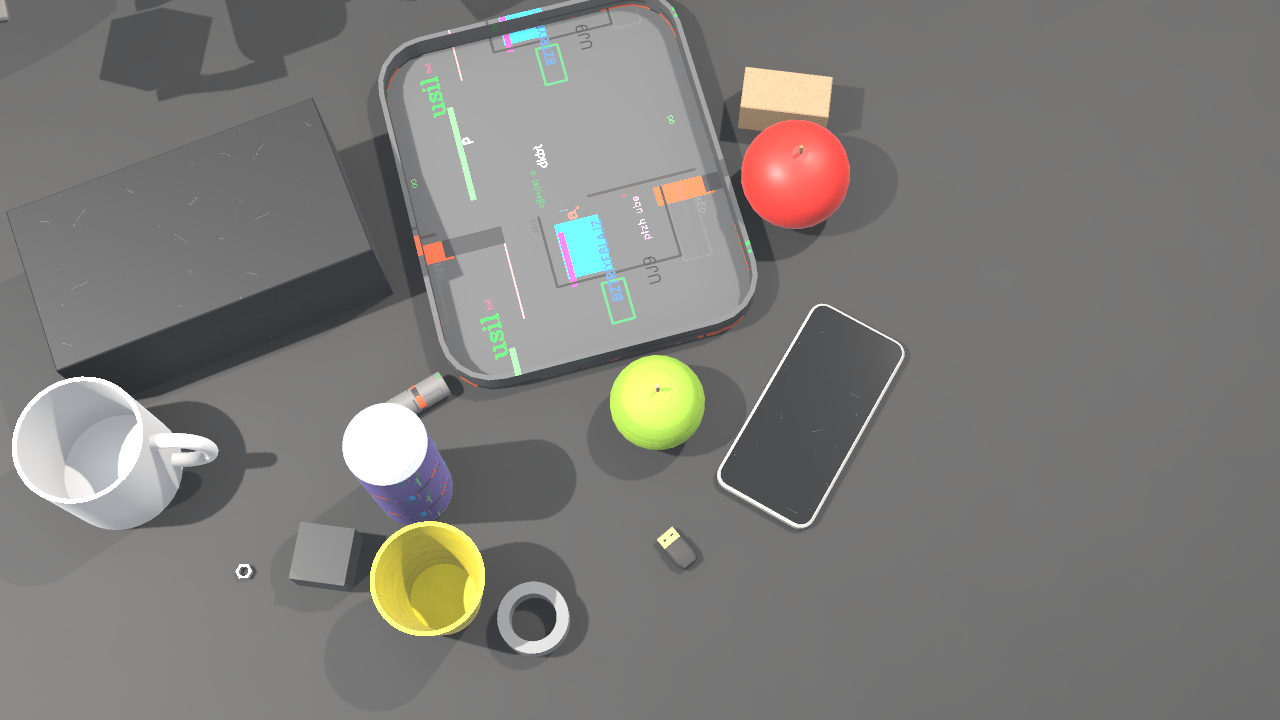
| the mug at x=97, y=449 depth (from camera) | 107.2 cm |
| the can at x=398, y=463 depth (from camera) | 93.3 cm |
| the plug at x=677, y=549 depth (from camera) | 104.2 cm |
